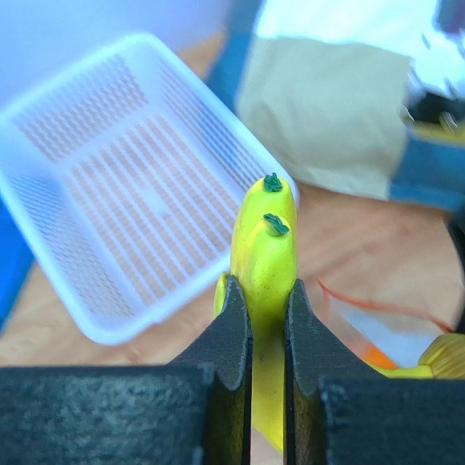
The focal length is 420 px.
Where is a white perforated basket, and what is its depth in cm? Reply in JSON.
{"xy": [124, 162], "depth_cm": 60.0}
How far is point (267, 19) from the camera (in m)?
0.474
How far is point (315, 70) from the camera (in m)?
0.456
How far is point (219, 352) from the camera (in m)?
0.086
